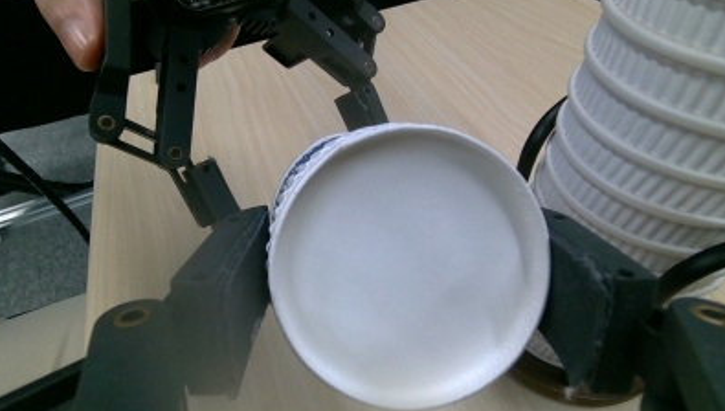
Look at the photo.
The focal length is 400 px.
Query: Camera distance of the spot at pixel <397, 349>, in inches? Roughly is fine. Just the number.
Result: 3
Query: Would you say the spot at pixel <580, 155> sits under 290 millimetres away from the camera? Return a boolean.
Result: true
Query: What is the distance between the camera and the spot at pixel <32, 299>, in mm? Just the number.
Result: 1105
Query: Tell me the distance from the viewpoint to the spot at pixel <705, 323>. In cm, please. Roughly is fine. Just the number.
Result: 6
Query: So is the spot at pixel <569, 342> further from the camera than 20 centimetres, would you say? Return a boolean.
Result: false
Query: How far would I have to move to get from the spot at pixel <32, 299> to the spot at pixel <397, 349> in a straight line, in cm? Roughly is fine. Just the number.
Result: 141
